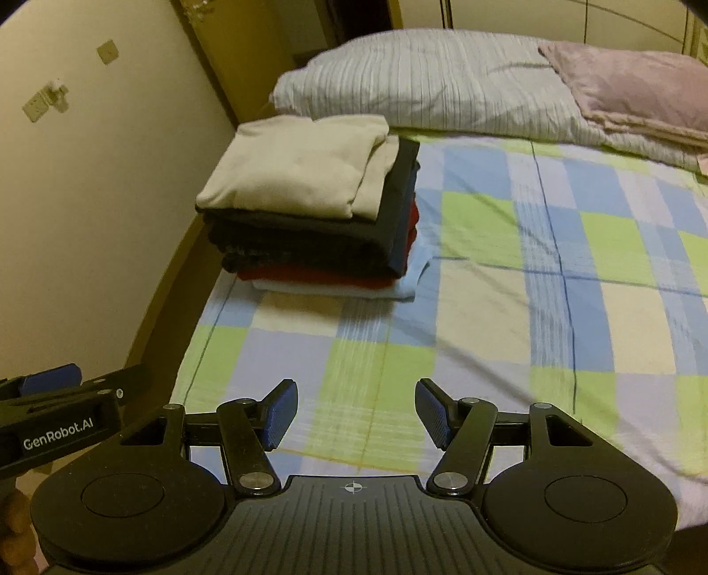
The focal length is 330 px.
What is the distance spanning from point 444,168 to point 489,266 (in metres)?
0.26

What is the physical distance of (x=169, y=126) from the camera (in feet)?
4.00

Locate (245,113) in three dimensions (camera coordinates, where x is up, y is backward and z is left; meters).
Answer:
(1.093, -1.586, 0.590)

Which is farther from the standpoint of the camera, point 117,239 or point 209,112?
point 209,112

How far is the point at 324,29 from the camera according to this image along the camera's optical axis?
2.36 metres

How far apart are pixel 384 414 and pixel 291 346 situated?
17.3cm

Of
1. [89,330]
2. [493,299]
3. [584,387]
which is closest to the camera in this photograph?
[584,387]

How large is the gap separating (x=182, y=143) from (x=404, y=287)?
1.44 m

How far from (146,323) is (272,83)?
1608 mm

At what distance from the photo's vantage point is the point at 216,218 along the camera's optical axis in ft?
1.45

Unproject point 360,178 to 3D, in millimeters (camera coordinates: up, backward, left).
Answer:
(156, -384, -13)

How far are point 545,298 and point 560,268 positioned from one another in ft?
0.24

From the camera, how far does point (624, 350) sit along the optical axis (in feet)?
1.24

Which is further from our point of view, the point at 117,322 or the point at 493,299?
the point at 117,322

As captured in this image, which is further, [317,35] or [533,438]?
[317,35]

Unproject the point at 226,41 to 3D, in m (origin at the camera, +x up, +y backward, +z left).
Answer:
(1.389, -1.234, 0.648)

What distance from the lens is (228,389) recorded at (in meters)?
0.47

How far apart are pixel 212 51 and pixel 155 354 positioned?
1.50m

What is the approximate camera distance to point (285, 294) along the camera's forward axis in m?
0.54

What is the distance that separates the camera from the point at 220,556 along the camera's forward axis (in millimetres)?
38

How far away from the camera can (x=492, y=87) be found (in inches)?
24.34

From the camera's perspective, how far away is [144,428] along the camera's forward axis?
73 millimetres

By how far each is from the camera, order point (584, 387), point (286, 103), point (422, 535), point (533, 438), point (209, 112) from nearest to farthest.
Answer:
1. point (422, 535)
2. point (533, 438)
3. point (584, 387)
4. point (286, 103)
5. point (209, 112)
